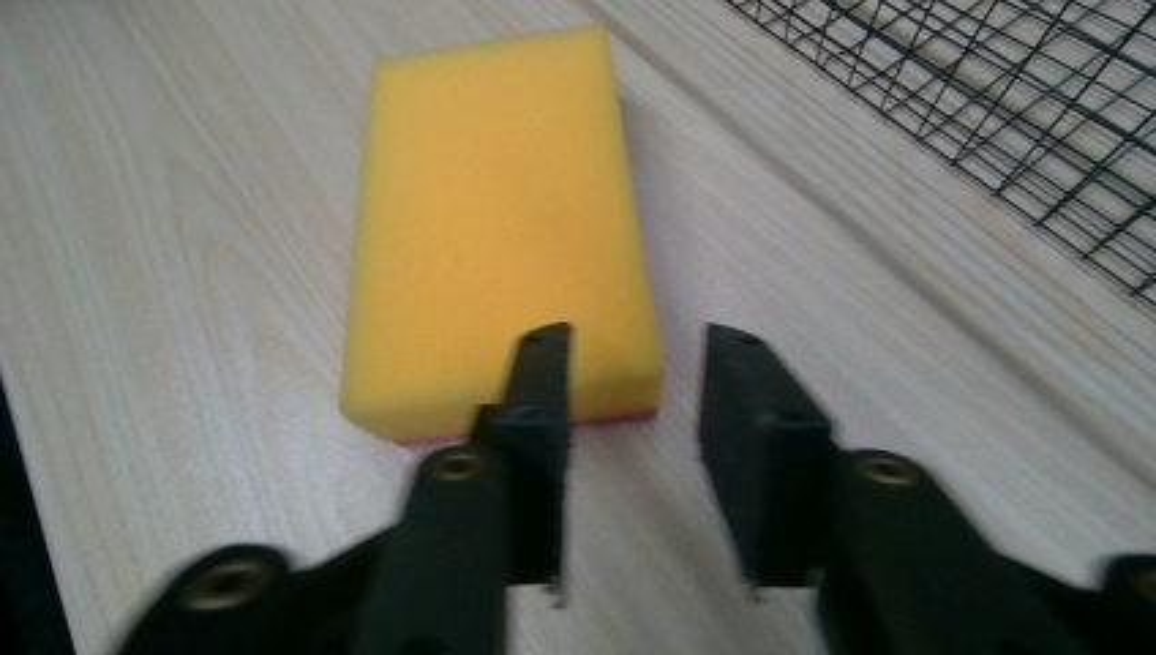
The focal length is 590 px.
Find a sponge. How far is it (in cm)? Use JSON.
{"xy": [500, 249], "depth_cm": 13.8}
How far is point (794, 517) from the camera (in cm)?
7.4
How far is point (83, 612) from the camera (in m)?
0.14
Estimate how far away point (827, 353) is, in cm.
15.0
